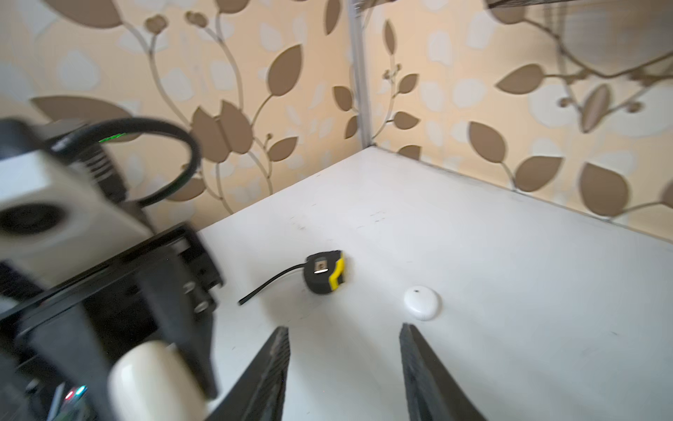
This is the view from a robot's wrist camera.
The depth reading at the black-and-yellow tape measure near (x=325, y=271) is 395 mm.
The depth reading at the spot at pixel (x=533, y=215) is 472 mm.
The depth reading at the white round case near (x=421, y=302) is 340 mm.
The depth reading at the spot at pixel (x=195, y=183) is 630 mm.
